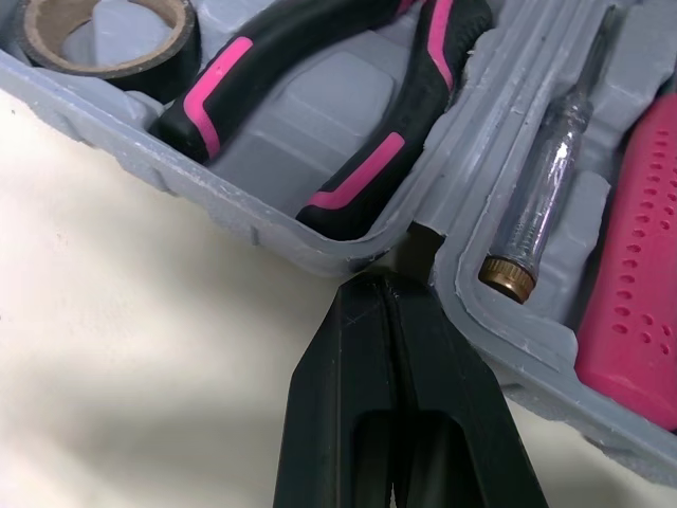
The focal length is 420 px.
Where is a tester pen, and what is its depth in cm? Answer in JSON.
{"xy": [540, 206], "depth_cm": 9.5}
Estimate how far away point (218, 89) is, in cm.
9.5
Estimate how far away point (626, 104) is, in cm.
11.2
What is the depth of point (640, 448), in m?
0.07
